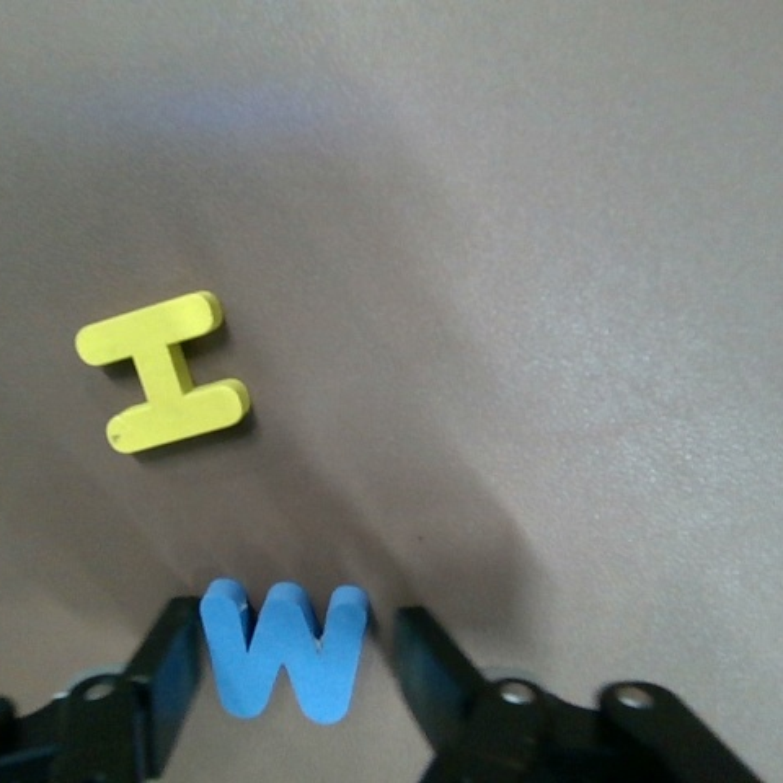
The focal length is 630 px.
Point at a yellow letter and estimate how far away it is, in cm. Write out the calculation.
Pixel: (175, 411)
Edges: (142, 309), (183, 438)
Size in pixels = sqrt((183 - 142)^2 + (438 - 309)^2) = 135 px
Real size: about 2.9 cm
Depth = focal length * real size / size in pixels = 630 * 2.9 / 135 = 13.5 cm
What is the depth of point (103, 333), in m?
0.135
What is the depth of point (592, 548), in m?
0.143
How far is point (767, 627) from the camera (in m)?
0.142
